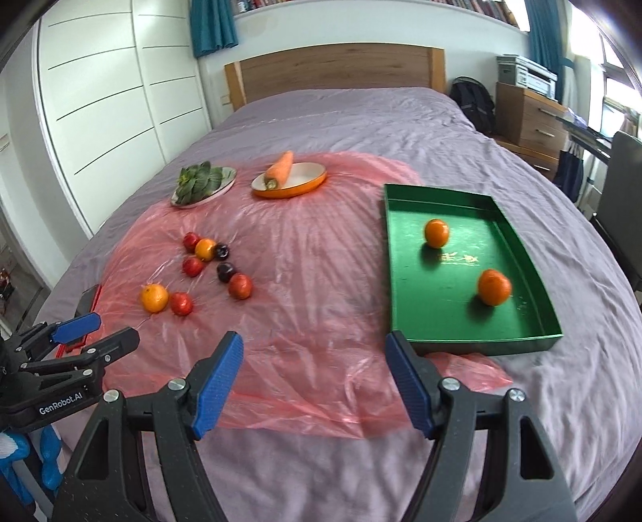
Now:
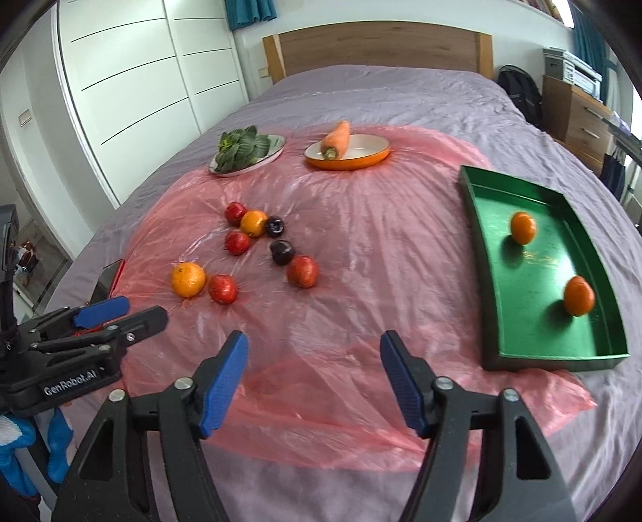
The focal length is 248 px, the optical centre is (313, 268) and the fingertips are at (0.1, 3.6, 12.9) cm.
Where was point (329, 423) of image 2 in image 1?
[253, 395]
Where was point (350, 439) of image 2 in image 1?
[269, 407]
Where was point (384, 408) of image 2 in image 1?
[297, 385]
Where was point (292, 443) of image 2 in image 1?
[227, 410]
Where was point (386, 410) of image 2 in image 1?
[299, 386]
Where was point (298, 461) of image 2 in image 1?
[231, 423]
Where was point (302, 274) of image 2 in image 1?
[238, 288]
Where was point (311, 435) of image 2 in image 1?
[240, 404]
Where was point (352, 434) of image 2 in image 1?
[271, 404]
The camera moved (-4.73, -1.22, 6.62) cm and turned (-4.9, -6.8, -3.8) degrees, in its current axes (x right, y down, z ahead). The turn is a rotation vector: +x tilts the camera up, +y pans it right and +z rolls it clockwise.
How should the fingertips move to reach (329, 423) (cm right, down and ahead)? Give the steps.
In image 1: (253, 395)
Lens distortion: too large to triangulate
Depth: about 14.7 cm
Right of the camera: about 1.1 cm
Down from the camera: about 10.7 cm
Offset = (right, down, depth) - fingertips = (1.1, 10.7, 14.7) - (0.1, 3.6, 12.9) = (1.0, 7.1, 1.8) cm
Between the fingers? no
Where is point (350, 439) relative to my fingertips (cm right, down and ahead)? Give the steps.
In image 1: (269, 407)
Lens distortion: too large to triangulate
Depth: about 13.5 cm
Right of the camera: about 2.4 cm
Down from the camera: about 11.4 cm
Offset = (right, down, depth) - fingertips = (2.4, 11.4, 13.5) - (0.1, 3.6, 12.9) = (2.3, 7.8, 0.6) cm
Between the fingers? no
